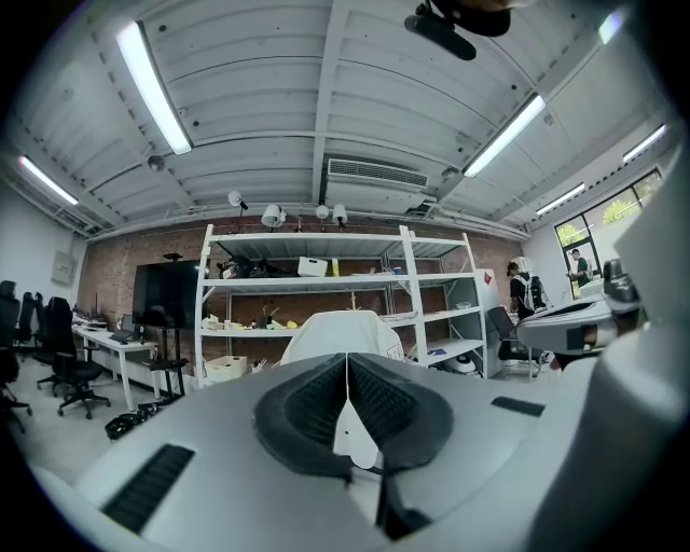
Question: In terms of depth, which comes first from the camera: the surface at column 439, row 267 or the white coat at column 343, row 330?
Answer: the white coat at column 343, row 330

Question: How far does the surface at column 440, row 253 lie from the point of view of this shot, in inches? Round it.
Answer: 85 inches

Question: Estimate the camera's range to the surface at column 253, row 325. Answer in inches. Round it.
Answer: 54 inches

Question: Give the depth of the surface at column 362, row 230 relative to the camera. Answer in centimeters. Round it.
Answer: 229 centimeters

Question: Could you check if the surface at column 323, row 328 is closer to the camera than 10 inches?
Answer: no

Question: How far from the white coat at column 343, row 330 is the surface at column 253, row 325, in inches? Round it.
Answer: 46 inches

